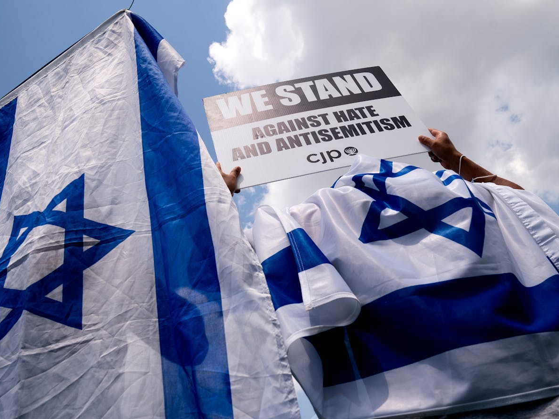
From the white sign board at (x=312, y=125) to point (x=234, y=247) it is 0.65 meters.
From point (x=253, y=103) to point (x=433, y=358) it is 0.93 meters.
The camera's distance to point (x=266, y=94) comes out to 1.34 meters.
The white sign board is at a depth of 1.26 meters.
